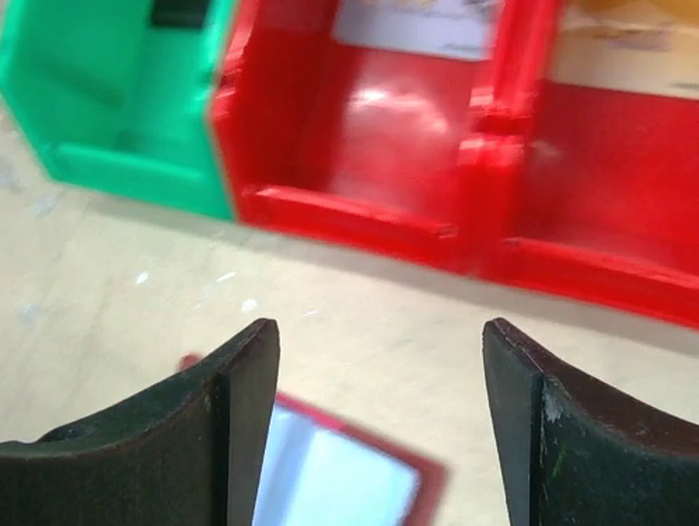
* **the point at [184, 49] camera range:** 336 millimetres
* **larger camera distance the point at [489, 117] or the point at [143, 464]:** the point at [489, 117]
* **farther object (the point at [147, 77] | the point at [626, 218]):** the point at [147, 77]
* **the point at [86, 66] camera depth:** 306 millimetres
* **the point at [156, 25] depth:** 339 millimetres
